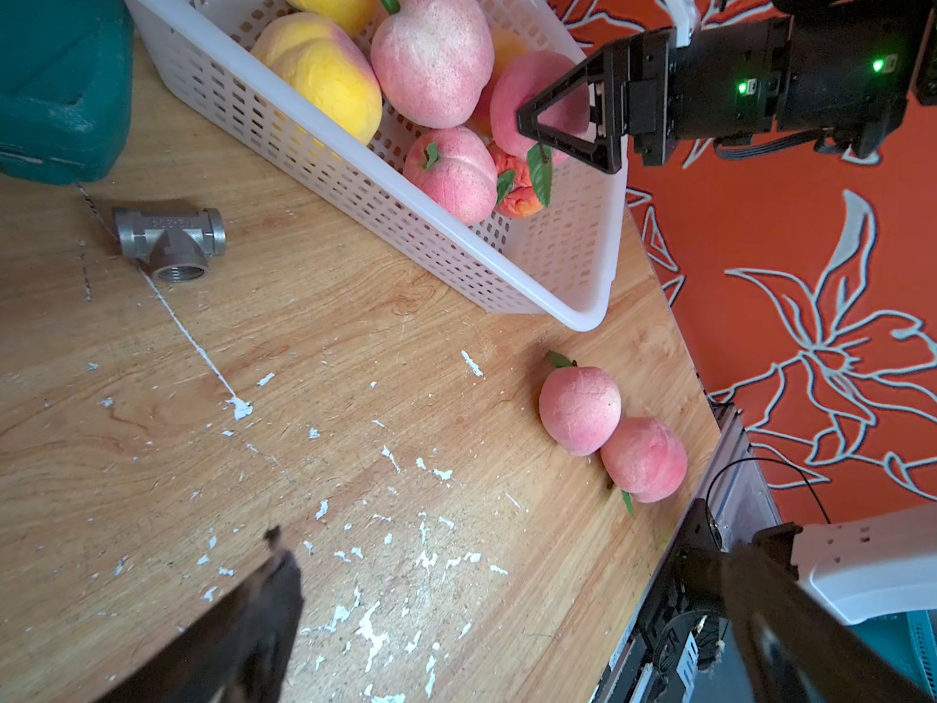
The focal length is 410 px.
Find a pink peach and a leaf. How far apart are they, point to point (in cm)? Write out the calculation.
Pink peach: pixel (644, 455), depth ~ 38.8 cm
Leaf: pixel (539, 158), depth ~ 32.1 cm
Offset in the image plane ~ 26.0 cm
Depth offset = 38.8 - 32.1 = 6.7 cm
Straight-line distance = sqrt(offset in the image plane**2 + depth offset**2) = sqrt(26.0**2 + 6.7**2) = 26.8 cm
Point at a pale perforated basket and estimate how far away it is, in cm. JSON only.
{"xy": [539, 264], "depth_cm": 37.7}
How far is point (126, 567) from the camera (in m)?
0.196
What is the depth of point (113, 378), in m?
0.208
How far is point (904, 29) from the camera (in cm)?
19.8
